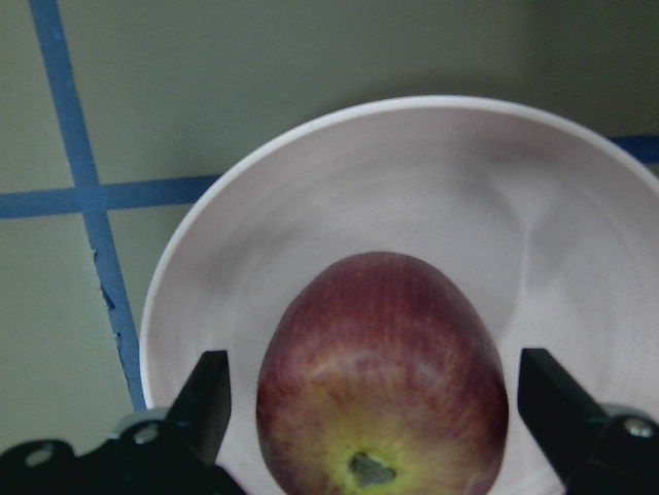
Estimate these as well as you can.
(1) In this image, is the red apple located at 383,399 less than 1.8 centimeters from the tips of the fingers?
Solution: no
